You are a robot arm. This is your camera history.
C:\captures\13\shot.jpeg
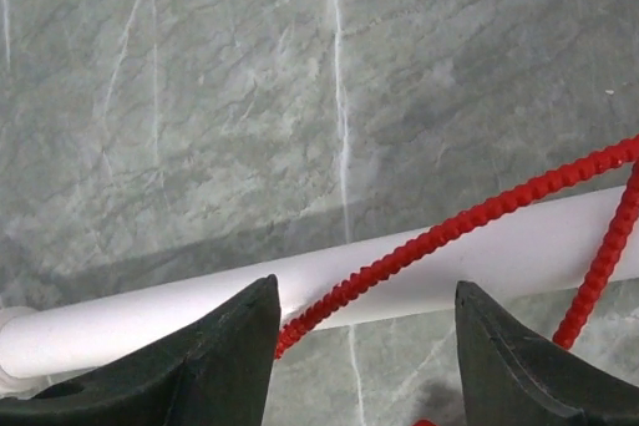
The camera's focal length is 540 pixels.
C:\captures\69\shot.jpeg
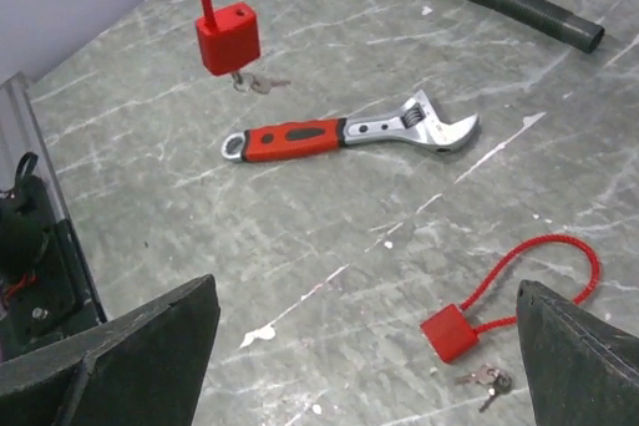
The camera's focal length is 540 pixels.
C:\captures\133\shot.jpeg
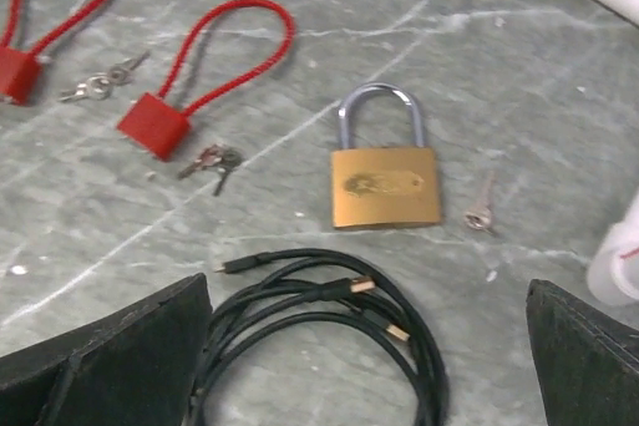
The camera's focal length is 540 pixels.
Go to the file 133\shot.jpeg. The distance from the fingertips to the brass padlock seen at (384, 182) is 7.7 in.
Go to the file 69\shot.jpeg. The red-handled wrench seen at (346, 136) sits 14.5 in from the gripper's fingertips.
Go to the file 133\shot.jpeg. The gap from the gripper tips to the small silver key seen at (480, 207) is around 8.7 in.
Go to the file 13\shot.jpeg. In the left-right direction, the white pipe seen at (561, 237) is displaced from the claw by 2.1 in right.
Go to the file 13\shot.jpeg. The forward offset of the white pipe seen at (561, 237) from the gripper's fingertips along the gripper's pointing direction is 0.3 in.
